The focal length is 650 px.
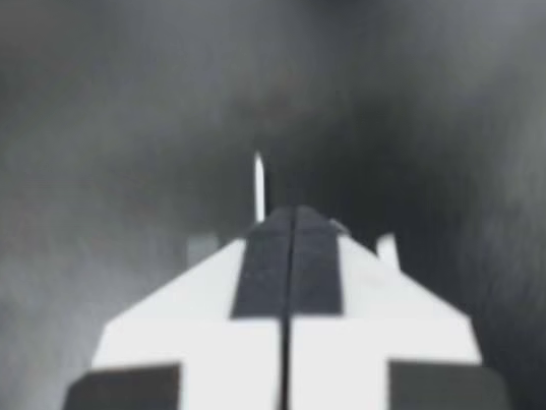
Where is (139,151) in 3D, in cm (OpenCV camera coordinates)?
(-9.0, -3.6, 44.0)

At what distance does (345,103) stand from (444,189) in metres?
0.091

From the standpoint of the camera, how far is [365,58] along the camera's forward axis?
437 millimetres

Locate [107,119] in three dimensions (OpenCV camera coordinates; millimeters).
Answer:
(-117, -60, 462)

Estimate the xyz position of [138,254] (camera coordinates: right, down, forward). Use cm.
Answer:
(-8.2, 3.1, 39.7)

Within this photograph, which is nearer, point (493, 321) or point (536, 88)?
point (493, 321)

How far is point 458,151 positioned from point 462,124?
0.019 m

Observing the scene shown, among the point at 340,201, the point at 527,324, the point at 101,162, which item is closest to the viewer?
the point at 527,324

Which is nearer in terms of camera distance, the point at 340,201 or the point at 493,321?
the point at 493,321

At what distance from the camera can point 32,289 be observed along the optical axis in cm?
40.1

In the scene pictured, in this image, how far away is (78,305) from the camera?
38.7 cm

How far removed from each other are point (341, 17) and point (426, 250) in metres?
0.194

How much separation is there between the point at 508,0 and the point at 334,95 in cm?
13.6

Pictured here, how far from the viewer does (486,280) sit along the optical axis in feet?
1.117

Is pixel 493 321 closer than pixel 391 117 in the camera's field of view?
Yes

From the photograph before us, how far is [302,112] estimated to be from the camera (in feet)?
1.396

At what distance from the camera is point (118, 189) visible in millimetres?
428

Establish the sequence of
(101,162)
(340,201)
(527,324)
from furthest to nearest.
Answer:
(101,162), (340,201), (527,324)

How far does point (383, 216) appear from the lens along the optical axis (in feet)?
1.222

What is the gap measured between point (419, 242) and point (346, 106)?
4.32 inches

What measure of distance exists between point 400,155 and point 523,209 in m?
0.078

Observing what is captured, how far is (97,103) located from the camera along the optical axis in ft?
1.550

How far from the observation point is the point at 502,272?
34.1cm
